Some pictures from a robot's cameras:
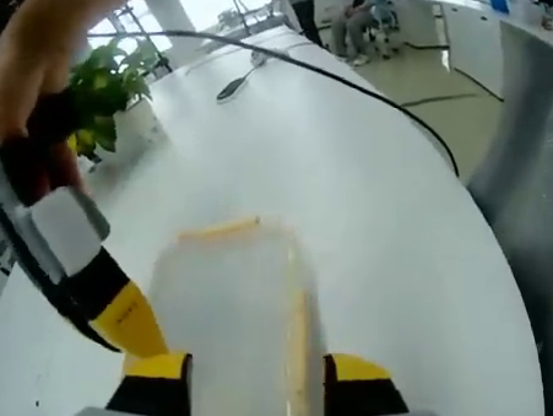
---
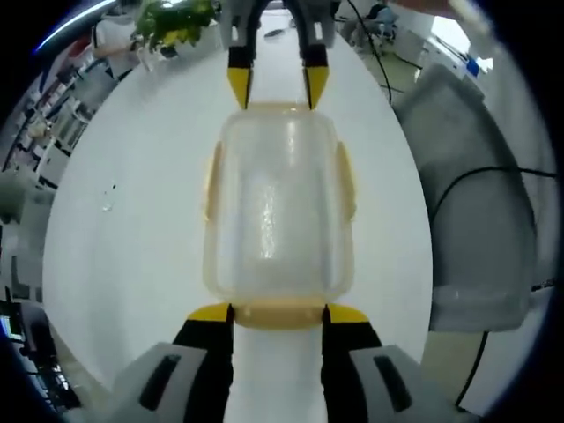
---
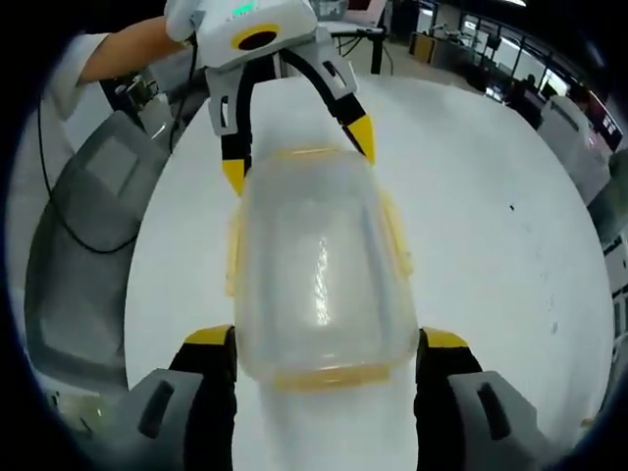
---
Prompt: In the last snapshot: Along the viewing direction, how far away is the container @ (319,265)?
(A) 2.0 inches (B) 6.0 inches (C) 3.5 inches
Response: B

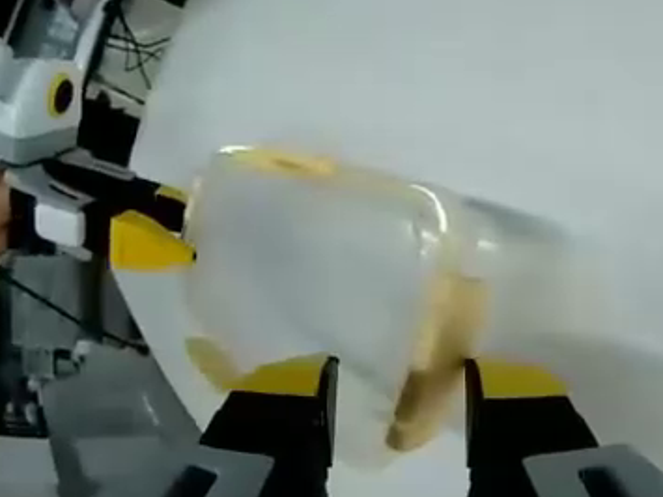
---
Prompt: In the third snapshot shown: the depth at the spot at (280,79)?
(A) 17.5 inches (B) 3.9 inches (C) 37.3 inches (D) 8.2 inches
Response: A

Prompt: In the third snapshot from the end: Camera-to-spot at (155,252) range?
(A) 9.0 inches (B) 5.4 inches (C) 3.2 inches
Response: A

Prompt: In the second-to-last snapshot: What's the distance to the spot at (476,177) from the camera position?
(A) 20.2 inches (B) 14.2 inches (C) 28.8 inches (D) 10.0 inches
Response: D

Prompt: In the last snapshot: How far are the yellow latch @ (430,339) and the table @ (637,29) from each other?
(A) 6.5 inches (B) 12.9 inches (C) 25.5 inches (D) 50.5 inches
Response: A

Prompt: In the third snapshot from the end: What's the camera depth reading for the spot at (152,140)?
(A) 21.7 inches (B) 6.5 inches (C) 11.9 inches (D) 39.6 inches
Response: C

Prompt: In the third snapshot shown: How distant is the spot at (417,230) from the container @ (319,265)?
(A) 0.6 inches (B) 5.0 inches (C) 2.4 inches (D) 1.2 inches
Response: B

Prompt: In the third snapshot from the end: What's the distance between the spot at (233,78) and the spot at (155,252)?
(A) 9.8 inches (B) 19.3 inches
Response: A

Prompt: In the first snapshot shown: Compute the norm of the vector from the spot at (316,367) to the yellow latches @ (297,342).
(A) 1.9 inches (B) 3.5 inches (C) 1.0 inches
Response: C

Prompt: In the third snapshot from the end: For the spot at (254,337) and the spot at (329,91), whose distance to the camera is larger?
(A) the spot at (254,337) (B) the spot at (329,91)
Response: B

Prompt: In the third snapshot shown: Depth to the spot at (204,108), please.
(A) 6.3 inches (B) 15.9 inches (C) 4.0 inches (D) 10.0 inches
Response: B

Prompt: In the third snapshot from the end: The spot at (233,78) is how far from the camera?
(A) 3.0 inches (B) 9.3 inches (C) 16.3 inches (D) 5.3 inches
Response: D

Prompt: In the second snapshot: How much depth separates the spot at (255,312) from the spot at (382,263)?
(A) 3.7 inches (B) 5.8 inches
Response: A

